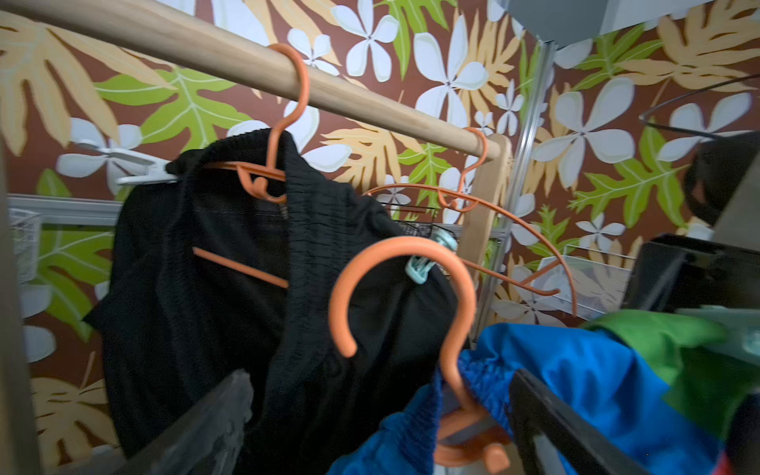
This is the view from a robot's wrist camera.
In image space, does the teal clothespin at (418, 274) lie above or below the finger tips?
Above
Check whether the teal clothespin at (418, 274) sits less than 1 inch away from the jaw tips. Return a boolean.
False
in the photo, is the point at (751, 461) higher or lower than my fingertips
Lower
